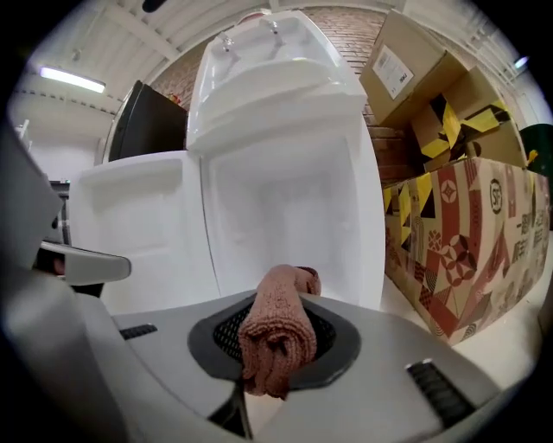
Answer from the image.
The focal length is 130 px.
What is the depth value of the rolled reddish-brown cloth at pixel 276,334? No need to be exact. Roughly 4cm
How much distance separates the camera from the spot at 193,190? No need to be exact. Roughly 21cm
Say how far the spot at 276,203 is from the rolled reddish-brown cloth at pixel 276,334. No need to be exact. Roughly 34cm
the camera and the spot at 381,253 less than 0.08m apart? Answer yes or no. No
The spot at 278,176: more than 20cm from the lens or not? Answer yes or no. Yes
